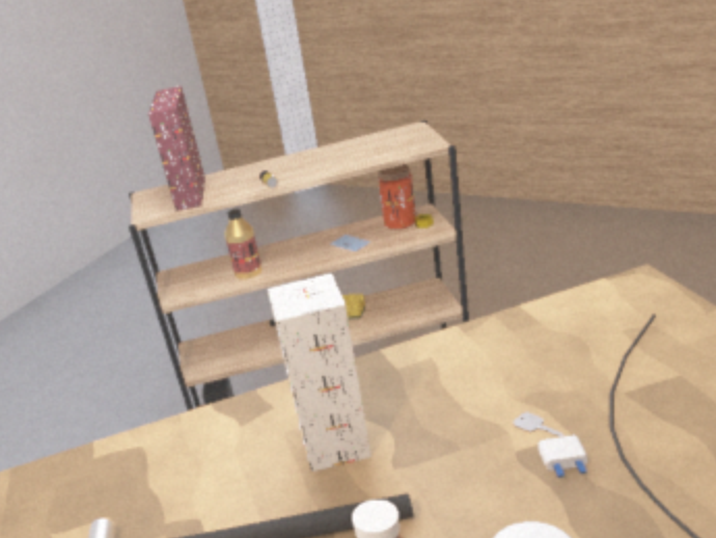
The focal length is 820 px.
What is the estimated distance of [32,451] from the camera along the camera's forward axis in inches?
96.78

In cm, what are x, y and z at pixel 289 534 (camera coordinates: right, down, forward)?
(-6.7, 26.3, 78.5)

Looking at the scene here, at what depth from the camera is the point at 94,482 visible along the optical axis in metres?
0.923

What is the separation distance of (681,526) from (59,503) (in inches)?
25.79

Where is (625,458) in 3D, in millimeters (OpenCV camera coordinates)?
(269, 193, 842)

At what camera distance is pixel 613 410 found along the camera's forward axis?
35.88 inches

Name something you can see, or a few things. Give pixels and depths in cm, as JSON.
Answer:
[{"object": "box", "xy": [320, 370], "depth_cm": 83.6}]

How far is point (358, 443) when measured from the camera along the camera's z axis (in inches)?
34.91

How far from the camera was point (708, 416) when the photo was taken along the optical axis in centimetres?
88.8

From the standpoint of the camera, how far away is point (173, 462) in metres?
0.938

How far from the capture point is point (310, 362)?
829 mm

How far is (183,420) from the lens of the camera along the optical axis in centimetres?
101.0
